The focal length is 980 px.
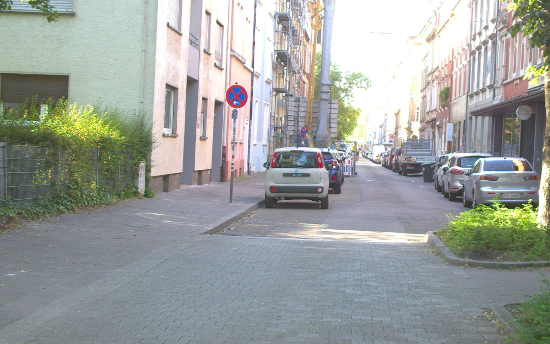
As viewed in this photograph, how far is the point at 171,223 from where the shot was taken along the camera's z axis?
16772mm

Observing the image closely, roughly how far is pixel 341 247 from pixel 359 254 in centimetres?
96

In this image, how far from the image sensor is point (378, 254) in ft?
43.3

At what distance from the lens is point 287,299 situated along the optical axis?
29.6 ft

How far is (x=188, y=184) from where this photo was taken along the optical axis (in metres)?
28.0

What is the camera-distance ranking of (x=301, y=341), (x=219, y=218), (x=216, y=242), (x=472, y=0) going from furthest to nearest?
(x=472, y=0)
(x=219, y=218)
(x=216, y=242)
(x=301, y=341)

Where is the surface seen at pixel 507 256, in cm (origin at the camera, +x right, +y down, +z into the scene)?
(304, 114, 1274)

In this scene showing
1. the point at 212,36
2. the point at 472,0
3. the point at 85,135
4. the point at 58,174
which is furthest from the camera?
the point at 472,0

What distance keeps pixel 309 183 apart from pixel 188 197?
3000 millimetres

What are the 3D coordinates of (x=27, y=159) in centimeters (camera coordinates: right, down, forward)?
(-379, -14, 1513)

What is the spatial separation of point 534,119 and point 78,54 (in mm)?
19398

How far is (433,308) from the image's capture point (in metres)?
8.77

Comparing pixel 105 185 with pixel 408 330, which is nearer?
pixel 408 330

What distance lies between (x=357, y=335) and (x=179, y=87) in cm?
1930

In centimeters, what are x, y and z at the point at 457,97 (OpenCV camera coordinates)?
(1424, -545, 7603)

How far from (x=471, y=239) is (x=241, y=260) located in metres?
3.34

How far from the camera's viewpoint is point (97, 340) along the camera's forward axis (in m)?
6.98

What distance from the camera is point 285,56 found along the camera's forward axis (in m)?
58.1

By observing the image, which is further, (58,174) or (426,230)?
(426,230)

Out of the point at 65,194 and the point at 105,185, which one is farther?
the point at 105,185

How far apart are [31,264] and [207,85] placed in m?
20.3

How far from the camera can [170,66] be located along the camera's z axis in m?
24.3

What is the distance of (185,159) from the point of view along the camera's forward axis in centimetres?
2711
